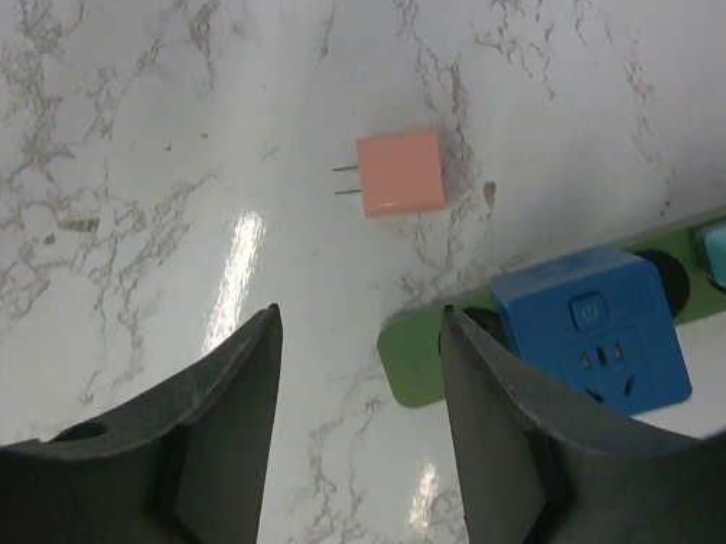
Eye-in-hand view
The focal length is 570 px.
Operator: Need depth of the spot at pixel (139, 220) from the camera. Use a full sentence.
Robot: The distance from the camera to the spot at pixel (139, 220) is 33.0 cm.
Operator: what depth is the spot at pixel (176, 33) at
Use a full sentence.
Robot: The spot at pixel (176, 33) sits 31.8 cm from the camera.
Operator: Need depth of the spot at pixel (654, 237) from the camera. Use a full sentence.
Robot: The z-distance from the camera to the spot at pixel (654, 237) is 27.3 cm.
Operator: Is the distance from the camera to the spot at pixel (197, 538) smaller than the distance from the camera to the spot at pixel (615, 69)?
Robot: yes
